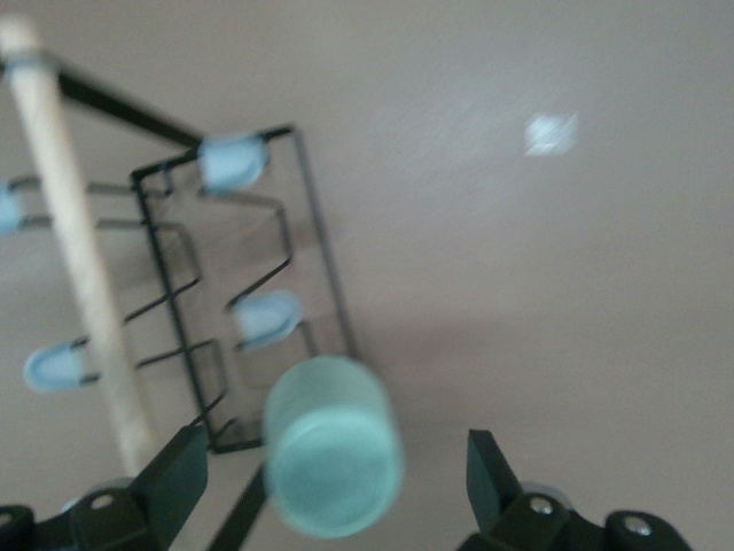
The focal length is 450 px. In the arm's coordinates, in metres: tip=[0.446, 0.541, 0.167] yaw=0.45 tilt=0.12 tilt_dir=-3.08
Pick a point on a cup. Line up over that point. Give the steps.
Cup: pixel (332, 459)
Spot straight below the gripper: (354, 402)
Offset right in the picture ≈ -0.010 m
Offset up in the picture ≈ -0.022 m
Picture right, in the arm's axes = (cos(yaw), sin(yaw)) = (cos(0.45), sin(0.45)) = (0.900, 0.435)
Picture up, in the arm's axes = (-sin(yaw), cos(yaw)) = (-0.435, 0.900)
Move = offset right * picture right + offset up * picture up = -0.010 * (0.900, 0.435) + (-0.022) * (-0.435, 0.900) = (0.001, -0.024) m
Target = tip + move = (0.446, 0.541) + (0.001, -0.024) = (0.447, 0.517) m
Length of the move = sqrt(0.001^2 + (-0.024)^2) = 0.024 m
Lined up to begin with (within 0.02 m)? 0.024 >= 0.02, so no
